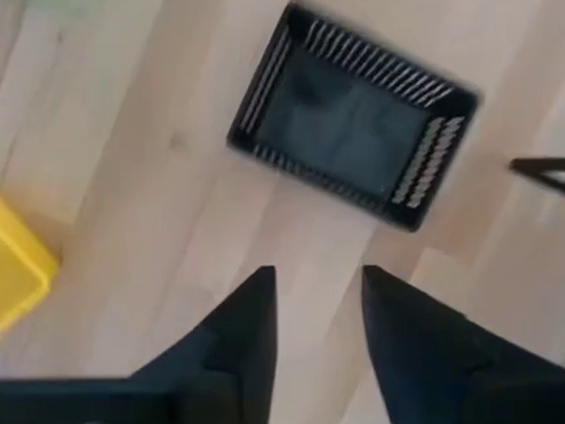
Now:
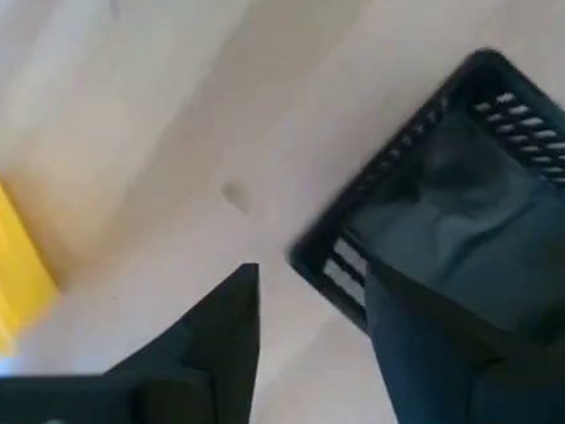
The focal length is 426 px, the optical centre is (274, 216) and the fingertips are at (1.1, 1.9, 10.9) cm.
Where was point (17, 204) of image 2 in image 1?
[10, 205]
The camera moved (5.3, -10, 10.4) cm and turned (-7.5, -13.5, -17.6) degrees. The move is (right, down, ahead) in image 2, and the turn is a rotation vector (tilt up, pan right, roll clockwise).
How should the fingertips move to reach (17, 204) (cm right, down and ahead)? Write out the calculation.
Same point in image 1: (10, 205)
Lens distortion: small
Corrected for the turn = (10, 205) rotated by (7.5, 13.5, 17.6) degrees = (150, 95)
Parallax in x = 150 - 17 = 133 px
Pixels from centre = 150 - 274 = -124 px
Depth = (focal length · move right - pixels from centre · move ahead) / parallax = (426 · 5.3 - (-124) · 10.4) / 133 = (2257.8 - (-1289.6)) / 133 = 3547.4 / 133 = 26.7 cm
Right of the camera ≈ -16.3 cm
Down from the camera ≈ -0.8 cm
Offset = (right, down, depth) - fingertips = (-16.3, -0.8, 26.7) - (1.1, 1.9, 10.9) = (-17.4, -2.7, 15.8) cm
Between the fingers? no
